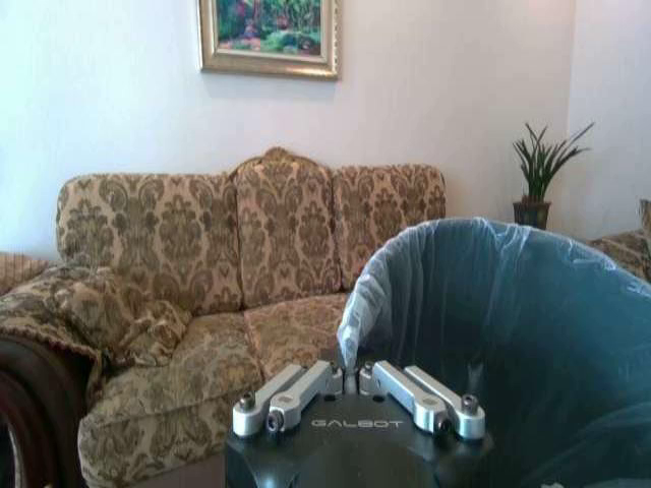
The camera's distance to the spot at pixel 485,171 is greater than its distance to the spot at pixel 239,257 by 92 centimeters.
The camera is separated from the spot at pixel 617,216 by 262 centimeters.
From the viewpoint of this photo, the spot at pixel 616,202 is 262 centimeters away.
Measured point to point, the spot at pixel 485,171 and the spot at pixel 616,202 are 109 centimeters apart.
